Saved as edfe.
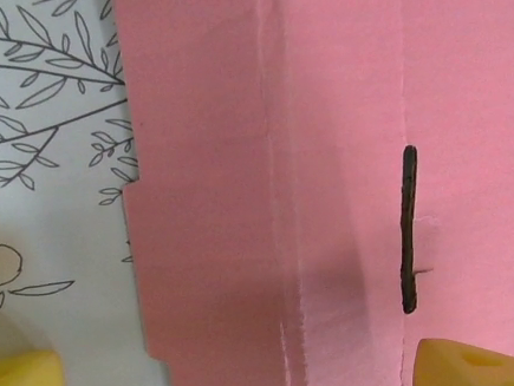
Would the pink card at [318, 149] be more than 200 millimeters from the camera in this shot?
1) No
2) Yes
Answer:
1
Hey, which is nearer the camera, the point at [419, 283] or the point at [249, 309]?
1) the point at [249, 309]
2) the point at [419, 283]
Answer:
1
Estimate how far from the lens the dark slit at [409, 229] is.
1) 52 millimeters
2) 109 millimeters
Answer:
2
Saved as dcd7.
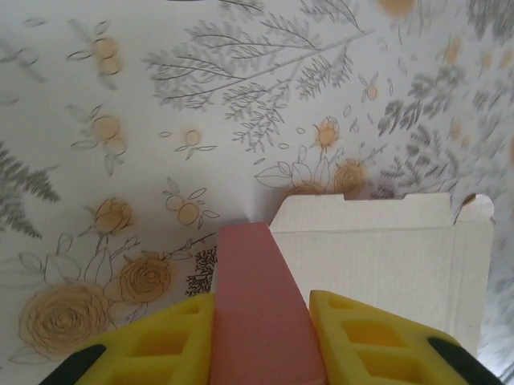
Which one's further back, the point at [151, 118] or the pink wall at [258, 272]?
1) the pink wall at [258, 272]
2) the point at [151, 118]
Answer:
2
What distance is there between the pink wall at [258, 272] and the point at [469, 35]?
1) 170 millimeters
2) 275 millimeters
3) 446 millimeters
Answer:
2
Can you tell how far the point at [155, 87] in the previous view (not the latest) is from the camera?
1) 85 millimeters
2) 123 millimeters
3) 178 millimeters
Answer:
1
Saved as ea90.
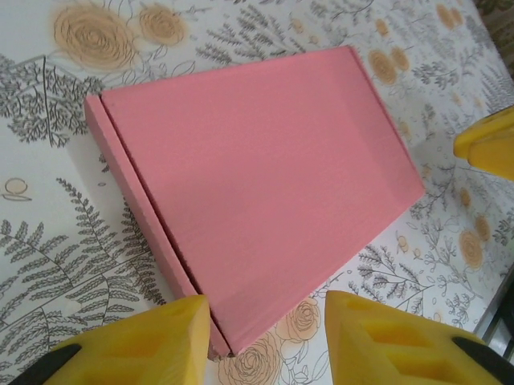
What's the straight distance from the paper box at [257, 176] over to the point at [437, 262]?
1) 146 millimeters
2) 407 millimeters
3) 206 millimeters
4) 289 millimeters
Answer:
3
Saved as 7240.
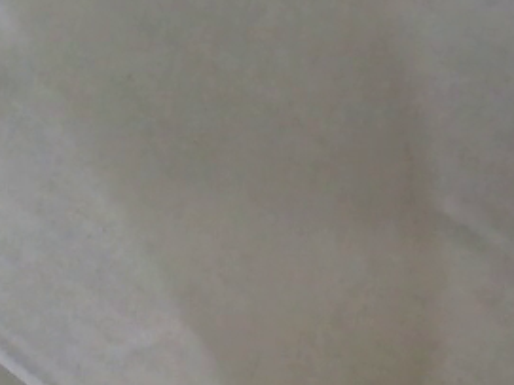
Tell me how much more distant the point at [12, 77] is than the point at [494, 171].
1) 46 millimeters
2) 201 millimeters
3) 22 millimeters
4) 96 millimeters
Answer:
3
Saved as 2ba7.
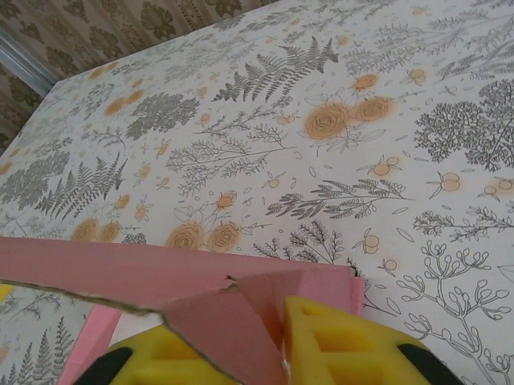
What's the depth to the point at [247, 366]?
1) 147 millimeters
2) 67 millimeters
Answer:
2
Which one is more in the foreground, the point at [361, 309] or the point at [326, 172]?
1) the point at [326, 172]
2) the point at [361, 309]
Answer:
2
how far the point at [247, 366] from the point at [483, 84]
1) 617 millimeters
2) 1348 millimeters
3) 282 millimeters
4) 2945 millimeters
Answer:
3
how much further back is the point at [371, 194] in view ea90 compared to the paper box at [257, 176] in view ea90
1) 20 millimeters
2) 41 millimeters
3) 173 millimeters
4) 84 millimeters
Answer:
2
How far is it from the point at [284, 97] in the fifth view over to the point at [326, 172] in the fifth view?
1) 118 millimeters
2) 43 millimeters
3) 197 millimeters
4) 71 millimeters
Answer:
1
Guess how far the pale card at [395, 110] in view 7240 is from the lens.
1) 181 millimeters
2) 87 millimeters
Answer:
2
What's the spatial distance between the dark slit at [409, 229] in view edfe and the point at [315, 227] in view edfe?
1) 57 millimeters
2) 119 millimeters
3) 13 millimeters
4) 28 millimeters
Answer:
4
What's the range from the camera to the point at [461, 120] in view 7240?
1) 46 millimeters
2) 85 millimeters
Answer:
2
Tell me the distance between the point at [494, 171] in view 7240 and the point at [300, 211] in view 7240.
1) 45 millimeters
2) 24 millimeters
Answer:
2
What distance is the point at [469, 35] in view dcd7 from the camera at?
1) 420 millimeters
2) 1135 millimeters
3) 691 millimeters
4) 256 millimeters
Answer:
4
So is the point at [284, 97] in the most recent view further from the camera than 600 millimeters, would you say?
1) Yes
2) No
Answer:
2
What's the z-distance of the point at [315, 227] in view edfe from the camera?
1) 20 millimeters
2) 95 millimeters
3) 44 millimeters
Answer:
2
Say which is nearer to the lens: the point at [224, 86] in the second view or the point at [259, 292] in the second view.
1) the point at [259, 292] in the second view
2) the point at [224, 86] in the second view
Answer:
1
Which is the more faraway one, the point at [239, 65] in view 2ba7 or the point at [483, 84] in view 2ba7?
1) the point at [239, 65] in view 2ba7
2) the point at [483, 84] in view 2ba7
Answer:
1
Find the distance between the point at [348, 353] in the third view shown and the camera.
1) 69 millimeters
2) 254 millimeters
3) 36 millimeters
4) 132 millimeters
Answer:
1
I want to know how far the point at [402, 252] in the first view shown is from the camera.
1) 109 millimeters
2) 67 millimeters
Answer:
1
